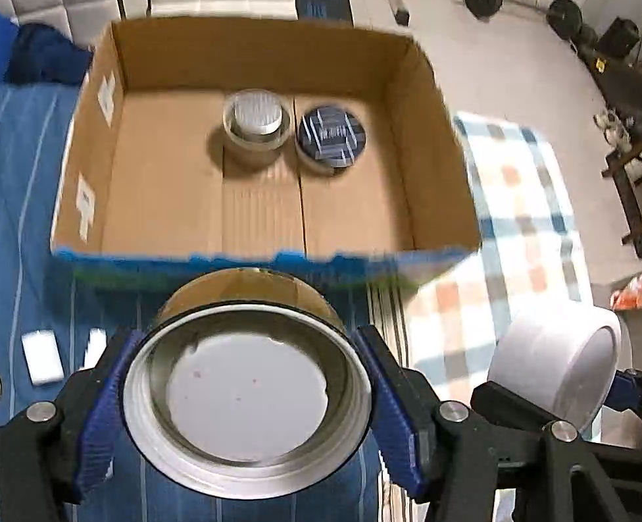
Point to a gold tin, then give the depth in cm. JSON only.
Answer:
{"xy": [246, 390], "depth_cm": 9.9}

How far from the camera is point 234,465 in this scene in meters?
0.10

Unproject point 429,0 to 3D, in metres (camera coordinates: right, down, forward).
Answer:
(0.651, -1.347, 1.787)

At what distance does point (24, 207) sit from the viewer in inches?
12.83

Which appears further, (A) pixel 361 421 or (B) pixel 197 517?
(B) pixel 197 517

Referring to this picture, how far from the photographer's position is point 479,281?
1.418 ft

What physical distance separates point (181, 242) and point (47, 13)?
30.09 inches

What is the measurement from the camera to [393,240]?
16.38 inches

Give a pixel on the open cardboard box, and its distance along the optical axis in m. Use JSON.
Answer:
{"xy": [433, 120], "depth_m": 0.378}

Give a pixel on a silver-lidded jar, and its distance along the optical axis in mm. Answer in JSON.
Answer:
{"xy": [256, 124], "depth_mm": 360}

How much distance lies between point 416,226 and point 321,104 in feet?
0.58

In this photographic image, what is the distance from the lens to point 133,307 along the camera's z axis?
333 mm

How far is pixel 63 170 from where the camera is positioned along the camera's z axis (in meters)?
0.25

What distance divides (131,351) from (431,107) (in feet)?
1.22

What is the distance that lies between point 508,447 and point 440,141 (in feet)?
1.10

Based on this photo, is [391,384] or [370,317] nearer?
[391,384]

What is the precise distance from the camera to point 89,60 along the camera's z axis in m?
0.69

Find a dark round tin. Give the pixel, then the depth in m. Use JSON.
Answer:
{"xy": [331, 138], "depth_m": 0.402}

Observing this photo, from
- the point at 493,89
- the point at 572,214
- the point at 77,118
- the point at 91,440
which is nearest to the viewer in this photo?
the point at 91,440

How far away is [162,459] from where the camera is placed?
92 millimetres

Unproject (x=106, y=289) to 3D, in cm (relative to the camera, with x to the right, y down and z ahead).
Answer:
(-18.8, 2.8, 32.2)
